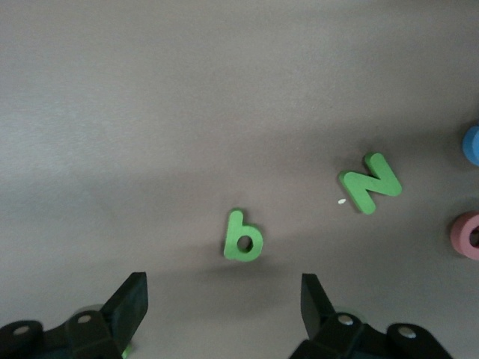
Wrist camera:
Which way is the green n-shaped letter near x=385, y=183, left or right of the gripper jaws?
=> Right.
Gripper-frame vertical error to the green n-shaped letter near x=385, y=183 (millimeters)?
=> Up: 60 mm.
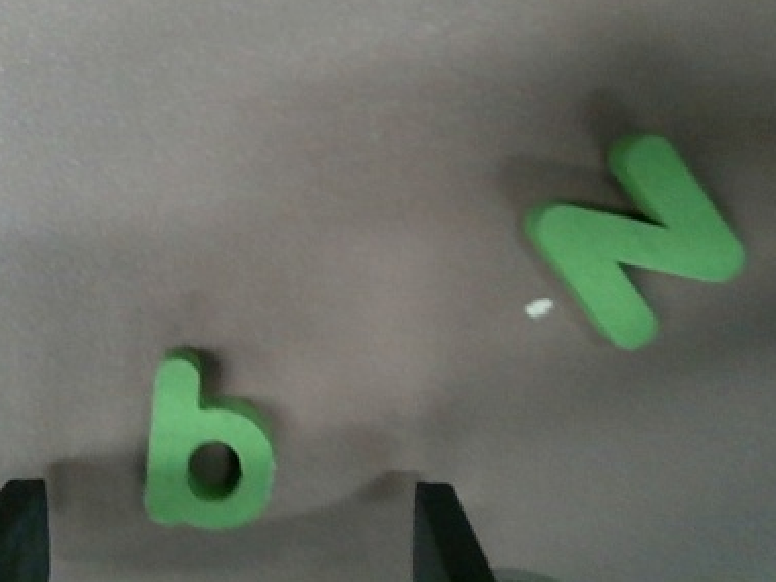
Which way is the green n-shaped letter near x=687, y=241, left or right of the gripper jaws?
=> Right.
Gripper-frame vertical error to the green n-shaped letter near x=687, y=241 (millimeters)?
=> Up: 64 mm.
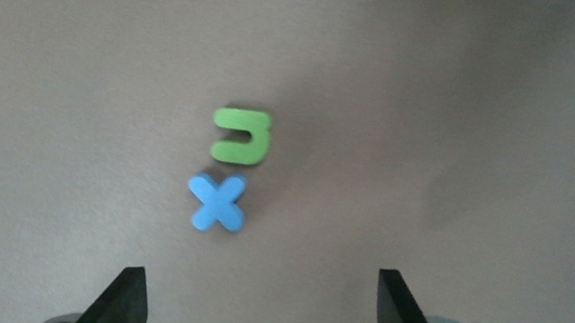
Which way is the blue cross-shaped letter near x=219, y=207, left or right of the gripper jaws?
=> Left.
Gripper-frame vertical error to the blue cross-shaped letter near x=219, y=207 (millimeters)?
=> Up: 31 mm.
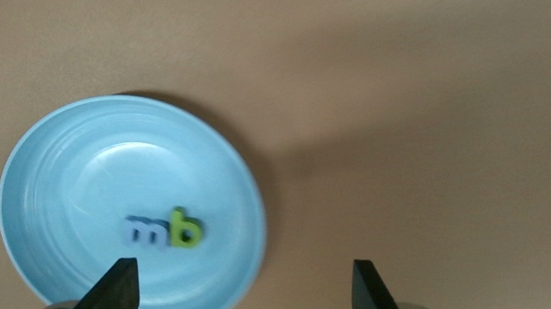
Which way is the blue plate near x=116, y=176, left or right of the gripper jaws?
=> Left.
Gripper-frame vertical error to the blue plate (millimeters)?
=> Up: 25 mm.
